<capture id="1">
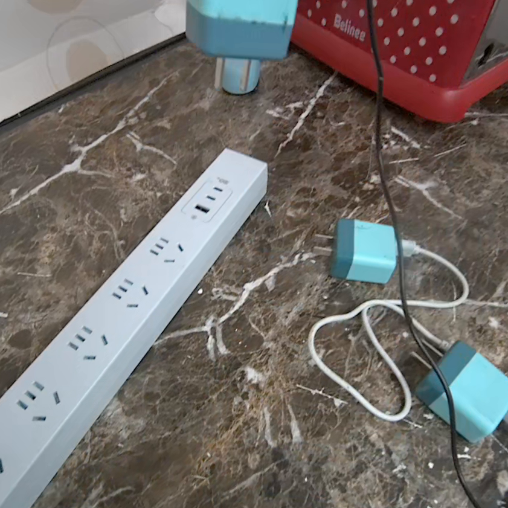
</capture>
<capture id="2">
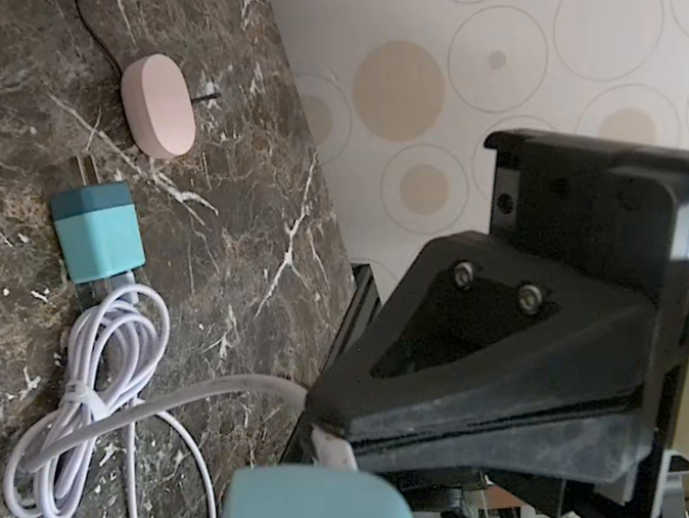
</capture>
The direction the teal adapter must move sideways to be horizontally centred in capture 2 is right.
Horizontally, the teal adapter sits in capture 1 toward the right.
